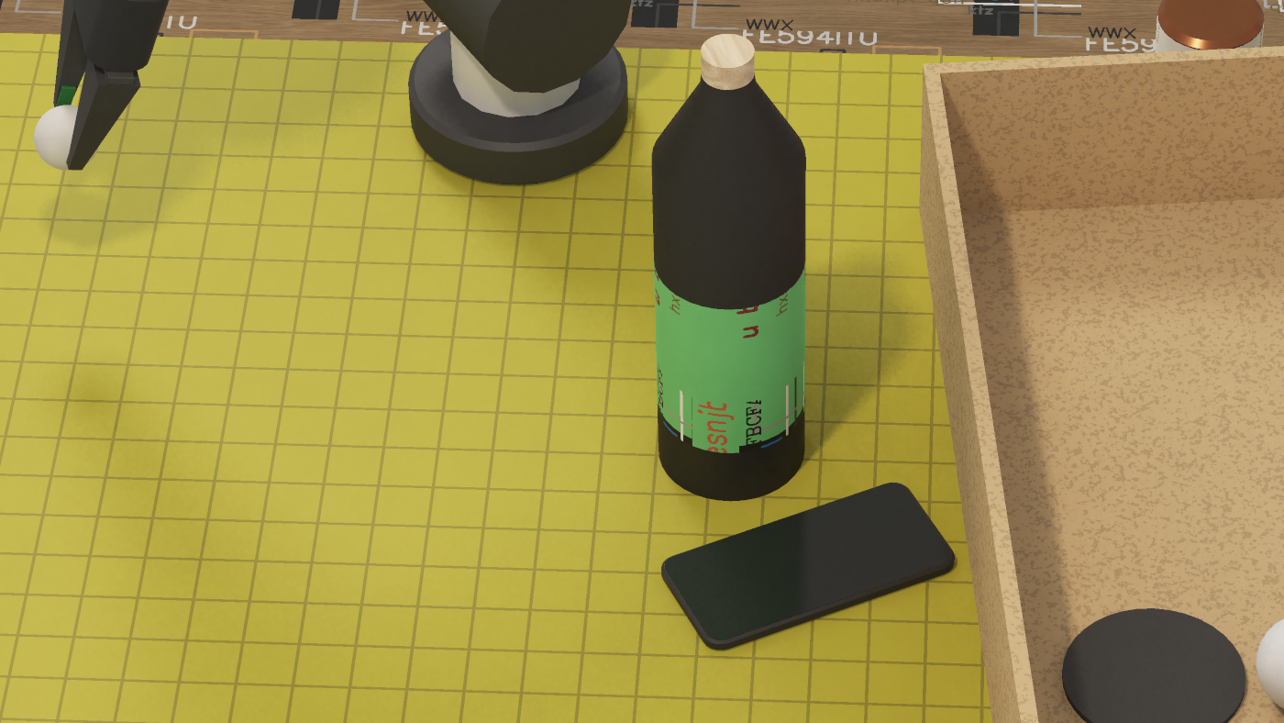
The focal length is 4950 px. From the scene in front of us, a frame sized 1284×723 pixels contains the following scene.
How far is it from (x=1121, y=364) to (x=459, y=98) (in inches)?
18.35

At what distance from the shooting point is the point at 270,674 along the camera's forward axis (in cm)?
285.0

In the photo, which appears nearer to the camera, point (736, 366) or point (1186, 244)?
point (736, 366)

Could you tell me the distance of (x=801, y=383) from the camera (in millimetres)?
2920

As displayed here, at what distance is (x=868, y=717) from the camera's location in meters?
2.817

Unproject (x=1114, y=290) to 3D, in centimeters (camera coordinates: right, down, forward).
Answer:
(29.3, -4.4, 307.0)

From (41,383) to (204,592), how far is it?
21.1 centimetres

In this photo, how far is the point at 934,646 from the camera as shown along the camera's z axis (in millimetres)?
2857

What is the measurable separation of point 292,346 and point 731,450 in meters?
0.307

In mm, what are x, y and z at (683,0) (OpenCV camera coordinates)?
(39, -338, 4637)

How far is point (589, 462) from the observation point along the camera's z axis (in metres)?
2.972

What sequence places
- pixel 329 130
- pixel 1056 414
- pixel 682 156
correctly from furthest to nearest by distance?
pixel 329 130 → pixel 1056 414 → pixel 682 156

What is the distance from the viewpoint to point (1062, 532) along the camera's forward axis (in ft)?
9.571

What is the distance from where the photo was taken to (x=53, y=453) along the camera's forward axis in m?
2.987

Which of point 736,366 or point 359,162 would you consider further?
point 359,162

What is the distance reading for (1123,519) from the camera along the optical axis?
9.593 ft

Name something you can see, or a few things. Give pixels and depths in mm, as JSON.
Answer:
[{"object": "bottle", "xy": [729, 283], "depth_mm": 2826}, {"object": "coaster", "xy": [1153, 670], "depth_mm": 2830}]

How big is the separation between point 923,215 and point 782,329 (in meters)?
0.268
